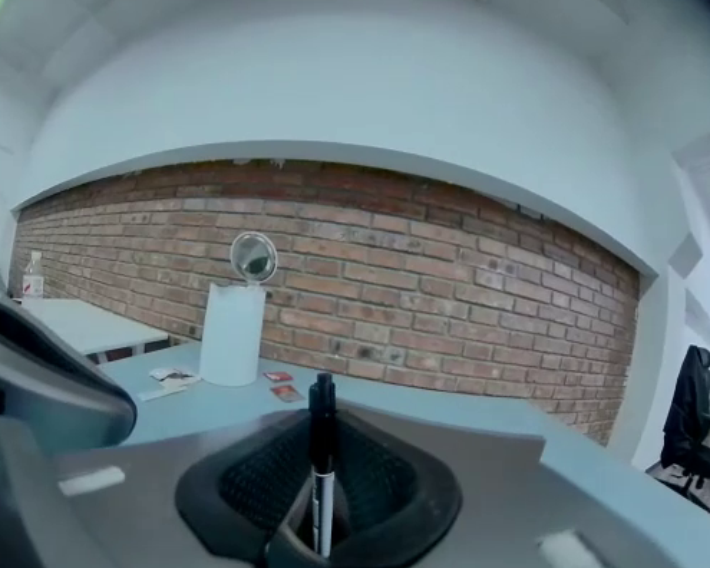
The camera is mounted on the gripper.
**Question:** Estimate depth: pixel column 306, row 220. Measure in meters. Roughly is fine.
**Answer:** About 0.66 m

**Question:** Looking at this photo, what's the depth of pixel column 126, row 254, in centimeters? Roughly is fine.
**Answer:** About 63 cm

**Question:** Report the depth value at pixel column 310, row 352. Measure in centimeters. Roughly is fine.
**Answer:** About 62 cm

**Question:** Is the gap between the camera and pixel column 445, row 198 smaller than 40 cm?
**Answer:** No

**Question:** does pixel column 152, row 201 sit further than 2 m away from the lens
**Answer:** No

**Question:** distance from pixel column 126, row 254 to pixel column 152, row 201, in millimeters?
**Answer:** About 256 mm

